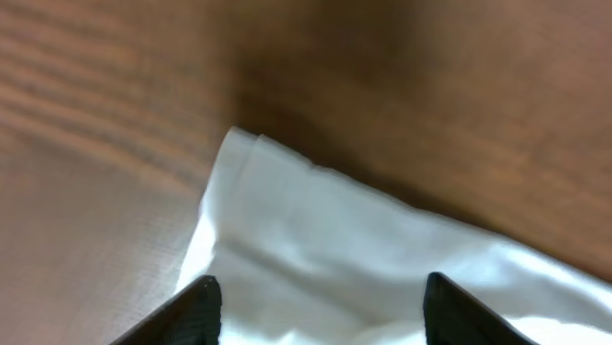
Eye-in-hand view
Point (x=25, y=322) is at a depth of one hundred sixty-two millimetres.
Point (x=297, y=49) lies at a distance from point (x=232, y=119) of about forty-four millimetres.
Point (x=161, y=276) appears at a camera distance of one hundred sixty-six millimetres.
